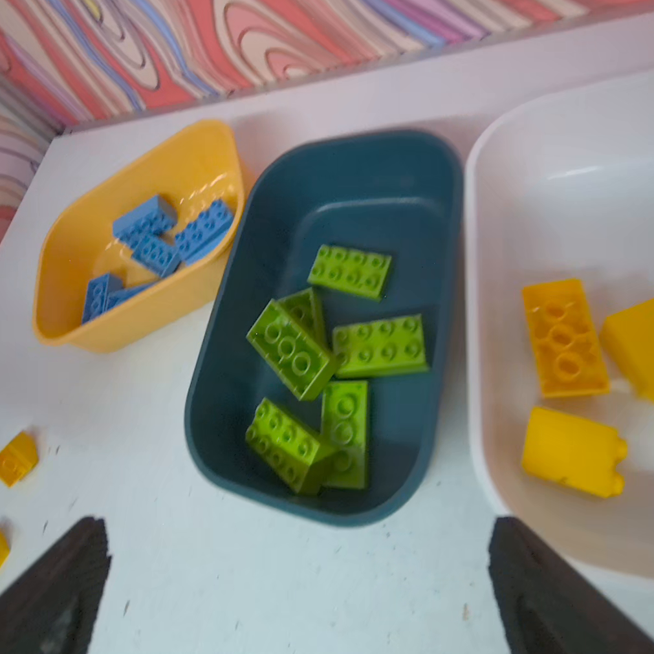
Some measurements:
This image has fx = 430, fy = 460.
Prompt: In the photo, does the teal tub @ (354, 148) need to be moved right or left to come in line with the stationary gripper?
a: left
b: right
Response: a

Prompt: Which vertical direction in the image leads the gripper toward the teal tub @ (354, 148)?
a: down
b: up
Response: b

